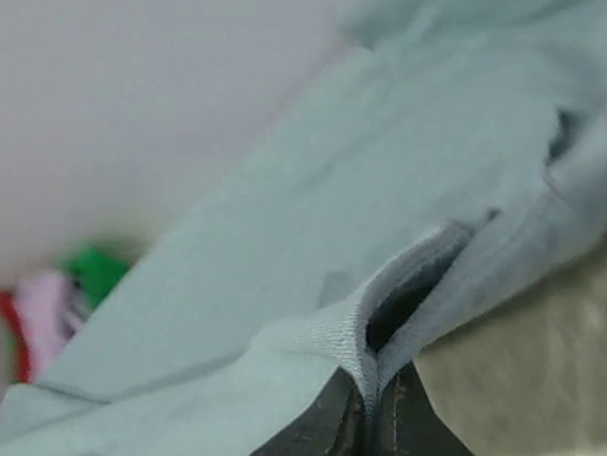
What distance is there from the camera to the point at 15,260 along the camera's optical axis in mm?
873

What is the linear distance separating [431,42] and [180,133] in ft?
0.923

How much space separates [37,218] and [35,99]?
23.0cm

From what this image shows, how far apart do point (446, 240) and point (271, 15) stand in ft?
1.257

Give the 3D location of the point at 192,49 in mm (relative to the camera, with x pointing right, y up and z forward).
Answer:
(-84, 138, 542)

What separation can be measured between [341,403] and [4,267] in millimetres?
873

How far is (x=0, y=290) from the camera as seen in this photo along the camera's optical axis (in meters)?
0.964

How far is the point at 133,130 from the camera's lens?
0.635 m

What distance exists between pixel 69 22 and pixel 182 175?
235mm

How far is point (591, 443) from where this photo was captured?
1.220ft

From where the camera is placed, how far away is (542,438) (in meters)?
0.396

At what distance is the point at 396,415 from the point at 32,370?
0.894 meters

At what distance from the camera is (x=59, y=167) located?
68.3cm

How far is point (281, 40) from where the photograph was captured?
1.779ft

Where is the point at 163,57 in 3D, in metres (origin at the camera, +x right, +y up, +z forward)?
(-0.107, 0.132, 0.548)

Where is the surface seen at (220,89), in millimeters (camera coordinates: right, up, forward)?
(-69, 118, 590)

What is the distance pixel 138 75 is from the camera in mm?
565

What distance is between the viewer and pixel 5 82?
21.99 inches
